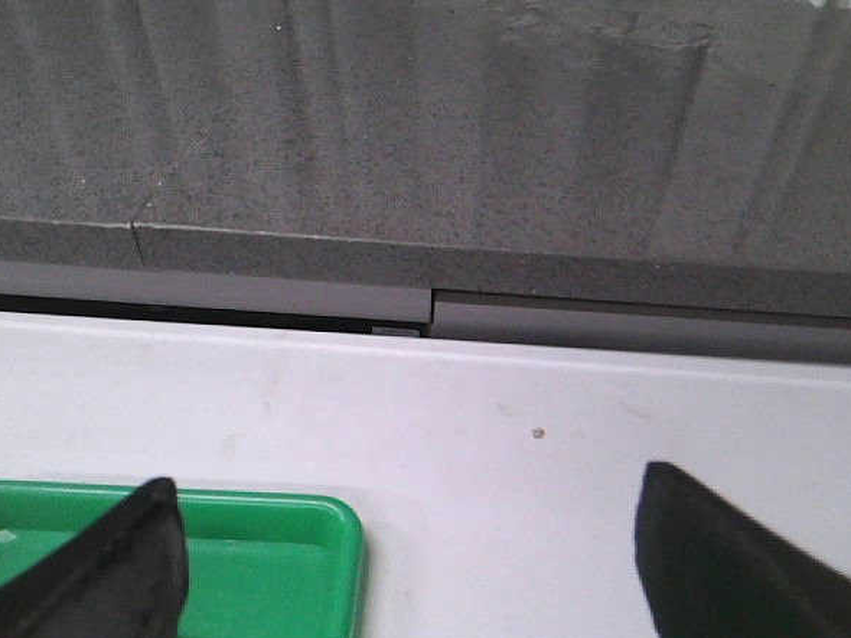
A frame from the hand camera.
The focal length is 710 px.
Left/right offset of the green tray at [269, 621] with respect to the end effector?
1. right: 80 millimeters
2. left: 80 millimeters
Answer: 2.
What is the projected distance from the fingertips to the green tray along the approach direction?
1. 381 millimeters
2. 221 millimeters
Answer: 2.
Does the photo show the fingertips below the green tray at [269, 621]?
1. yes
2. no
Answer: 2.
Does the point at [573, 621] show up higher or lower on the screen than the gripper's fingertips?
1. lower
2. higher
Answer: 1.
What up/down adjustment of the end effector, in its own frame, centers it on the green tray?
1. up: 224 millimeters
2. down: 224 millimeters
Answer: 2.
